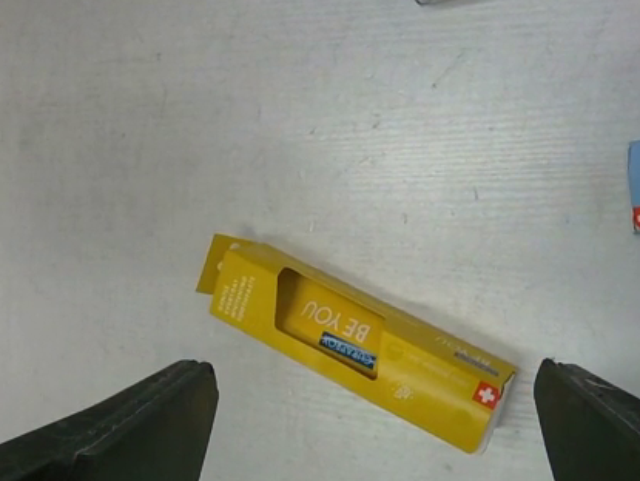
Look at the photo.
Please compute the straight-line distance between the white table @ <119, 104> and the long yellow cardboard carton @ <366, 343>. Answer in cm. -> Best guess: 22.6 centimeters.
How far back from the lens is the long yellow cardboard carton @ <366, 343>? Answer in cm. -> Roughly 29.6 centimeters.
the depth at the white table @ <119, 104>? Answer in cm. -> It's 40.0 centimeters away.
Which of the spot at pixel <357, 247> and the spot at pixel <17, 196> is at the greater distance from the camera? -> The spot at pixel <17, 196> sits farther back.
